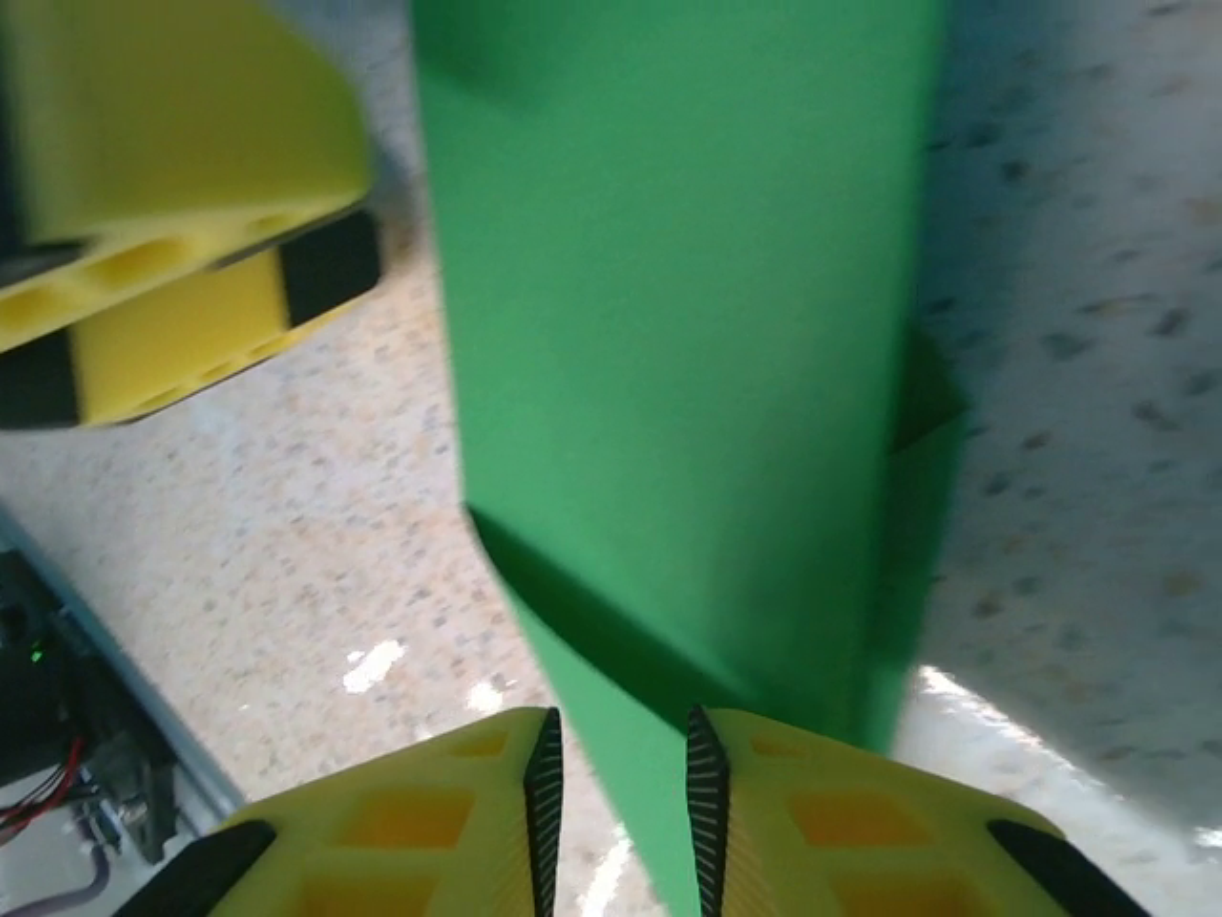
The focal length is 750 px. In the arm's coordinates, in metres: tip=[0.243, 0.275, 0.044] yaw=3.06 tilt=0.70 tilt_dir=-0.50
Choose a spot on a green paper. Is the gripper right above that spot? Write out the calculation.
Green paper: at (676, 186)
Spot straight below the gripper: (753, 650)
Offset right in the image ≈ -0.012 m
Offset up in the image ≈ 0.071 m
Image right, in the arm's axes = (cos(yaw), sin(yaw)) = (cos(3.06), sin(3.06)) = (-0.997, 0.082)
Image up, in the arm's axes = (-sin(yaw), cos(yaw)) = (-0.082, -0.997)
Move = offset right × image right + offset up × image up = -0.012 × (-0.997, 0.082) + 0.071 × (-0.082, -0.997) = (0.006, -0.072) m
Goal = tip + move = (0.243, 0.275) + (0.006, -0.072) = (0.249, 0.203) m
Length of the move = √(0.006² + (-0.072)²) = 0.072 m
Lined up (within 0.02 m)? 0.072 ≥ 0.02, so no
